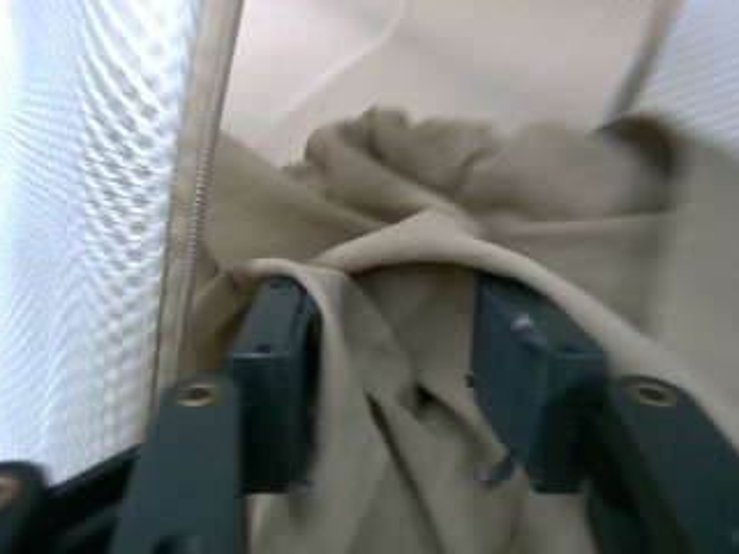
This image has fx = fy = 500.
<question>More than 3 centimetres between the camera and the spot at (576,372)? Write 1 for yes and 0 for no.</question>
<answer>1</answer>
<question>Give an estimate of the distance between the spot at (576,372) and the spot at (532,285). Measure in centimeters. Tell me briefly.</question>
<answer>Just about 2.5 centimetres.</answer>
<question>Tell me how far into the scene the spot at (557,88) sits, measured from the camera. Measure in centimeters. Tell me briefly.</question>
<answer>Approximately 28.3 centimetres.</answer>
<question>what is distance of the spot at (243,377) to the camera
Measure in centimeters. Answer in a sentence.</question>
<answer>That's 7.5 centimetres.</answer>
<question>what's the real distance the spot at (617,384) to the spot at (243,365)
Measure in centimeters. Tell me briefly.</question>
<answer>Roughly 5.4 centimetres in a straight line.</answer>
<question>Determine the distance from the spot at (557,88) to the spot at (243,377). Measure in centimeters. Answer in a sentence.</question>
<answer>It's about 27.1 centimetres.</answer>
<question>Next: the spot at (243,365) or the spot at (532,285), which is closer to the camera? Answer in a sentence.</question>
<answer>The spot at (243,365) is closer.</answer>
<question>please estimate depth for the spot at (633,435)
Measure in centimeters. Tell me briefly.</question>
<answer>About 6.2 centimetres from the camera.</answer>
